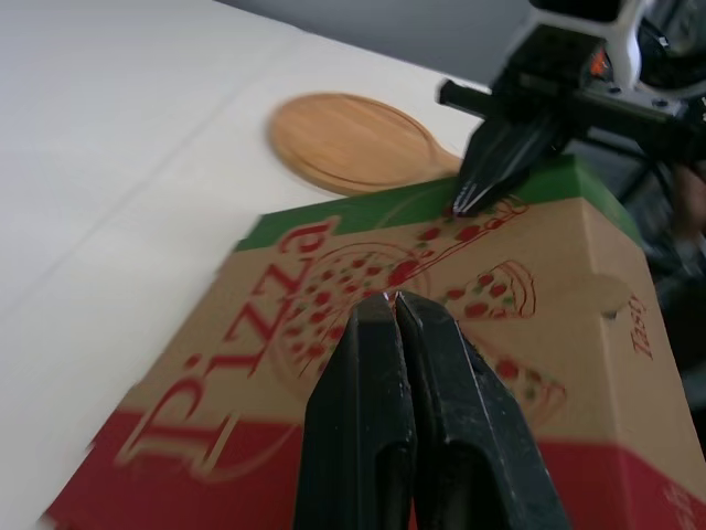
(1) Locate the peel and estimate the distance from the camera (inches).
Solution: 353,145, 19.1 inches
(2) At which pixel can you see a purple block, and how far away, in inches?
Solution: I can't see the purple block here.
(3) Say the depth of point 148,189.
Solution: Around 14.5 inches.
